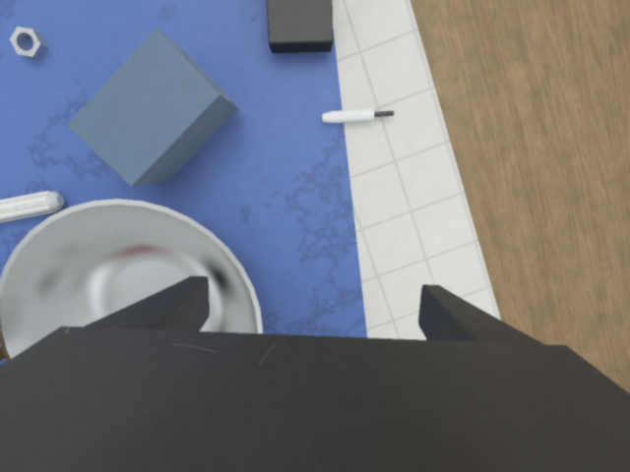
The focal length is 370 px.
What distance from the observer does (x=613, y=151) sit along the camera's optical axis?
3.452 feet

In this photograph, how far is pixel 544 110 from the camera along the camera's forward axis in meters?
1.026

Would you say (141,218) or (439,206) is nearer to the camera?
(141,218)

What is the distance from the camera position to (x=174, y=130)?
19.9 cm

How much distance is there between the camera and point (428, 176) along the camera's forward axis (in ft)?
0.867

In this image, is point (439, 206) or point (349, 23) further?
point (439, 206)

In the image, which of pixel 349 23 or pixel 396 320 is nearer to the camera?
pixel 349 23

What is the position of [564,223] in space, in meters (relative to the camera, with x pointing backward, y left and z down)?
(-1.091, -0.732, -0.036)

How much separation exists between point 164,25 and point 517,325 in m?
1.237

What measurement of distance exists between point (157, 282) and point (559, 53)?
1.181 m

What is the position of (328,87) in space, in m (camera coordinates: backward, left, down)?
(-0.249, -0.009, -0.100)

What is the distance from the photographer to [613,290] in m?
1.136

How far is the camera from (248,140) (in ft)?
0.837

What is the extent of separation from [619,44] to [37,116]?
4.336 ft

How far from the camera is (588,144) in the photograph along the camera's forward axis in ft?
3.433

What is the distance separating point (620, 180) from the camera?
3.506 ft

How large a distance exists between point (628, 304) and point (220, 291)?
4.487ft
